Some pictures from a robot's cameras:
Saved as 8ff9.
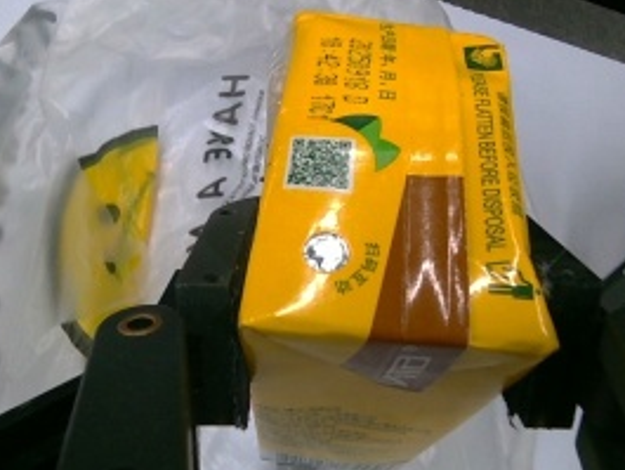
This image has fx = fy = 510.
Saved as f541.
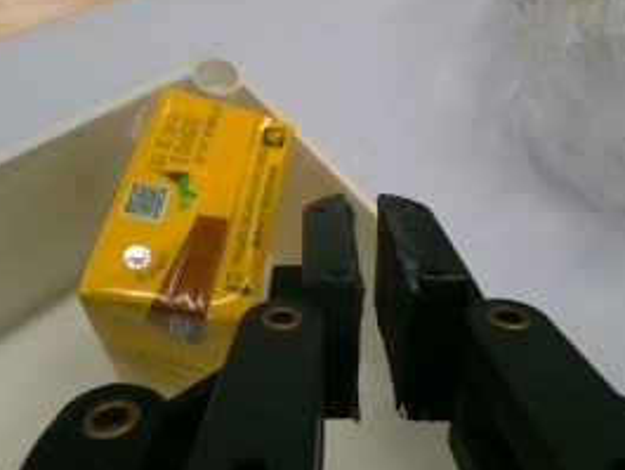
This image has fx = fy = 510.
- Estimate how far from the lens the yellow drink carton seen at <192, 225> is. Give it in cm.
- 12.2 centimeters
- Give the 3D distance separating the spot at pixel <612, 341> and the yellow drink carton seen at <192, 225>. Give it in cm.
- 23.8 centimeters
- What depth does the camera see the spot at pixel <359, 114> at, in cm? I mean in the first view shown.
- 8.5 centimeters
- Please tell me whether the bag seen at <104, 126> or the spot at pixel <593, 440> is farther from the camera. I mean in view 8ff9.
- The bag seen at <104, 126>
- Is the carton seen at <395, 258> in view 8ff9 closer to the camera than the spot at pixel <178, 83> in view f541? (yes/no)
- Yes
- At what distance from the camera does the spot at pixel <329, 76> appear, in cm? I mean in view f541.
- 30.7 centimeters
